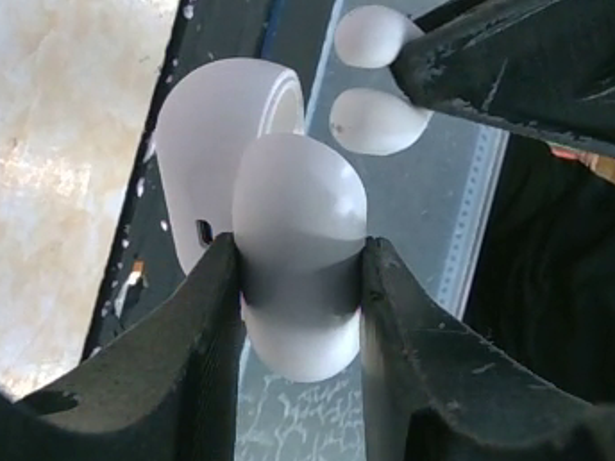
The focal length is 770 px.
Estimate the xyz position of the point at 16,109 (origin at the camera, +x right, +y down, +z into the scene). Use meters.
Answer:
(-0.098, -0.041, 0.256)

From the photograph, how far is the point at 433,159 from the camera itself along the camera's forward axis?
63.1cm

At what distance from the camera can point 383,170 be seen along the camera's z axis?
1.779 feet

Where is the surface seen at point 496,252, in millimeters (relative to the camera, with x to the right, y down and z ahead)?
(259, 29, 1071)

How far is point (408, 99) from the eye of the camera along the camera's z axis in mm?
149

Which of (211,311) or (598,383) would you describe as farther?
(598,383)

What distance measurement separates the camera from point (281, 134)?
0.132 meters

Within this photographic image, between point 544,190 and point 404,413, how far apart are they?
1035mm

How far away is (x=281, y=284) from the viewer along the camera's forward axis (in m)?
0.136

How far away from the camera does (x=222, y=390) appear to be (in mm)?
103

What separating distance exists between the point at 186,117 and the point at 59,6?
0.153 meters

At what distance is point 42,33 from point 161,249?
11.9 centimetres

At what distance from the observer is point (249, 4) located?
35.4 cm

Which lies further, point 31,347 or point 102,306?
point 102,306

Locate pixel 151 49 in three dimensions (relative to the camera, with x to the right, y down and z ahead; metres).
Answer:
(-0.063, -0.074, 0.307)

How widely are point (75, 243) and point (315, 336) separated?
6.99 inches

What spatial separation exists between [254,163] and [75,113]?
17.1 cm

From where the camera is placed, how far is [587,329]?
1.011 metres

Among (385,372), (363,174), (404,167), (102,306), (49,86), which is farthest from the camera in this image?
(404,167)

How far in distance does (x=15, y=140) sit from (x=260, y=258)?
15.8 cm

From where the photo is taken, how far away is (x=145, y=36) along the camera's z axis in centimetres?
30.2

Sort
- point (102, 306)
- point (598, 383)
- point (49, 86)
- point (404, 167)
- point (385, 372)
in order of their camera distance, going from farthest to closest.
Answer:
point (598, 383), point (404, 167), point (102, 306), point (49, 86), point (385, 372)

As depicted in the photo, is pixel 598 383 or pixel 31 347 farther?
pixel 598 383
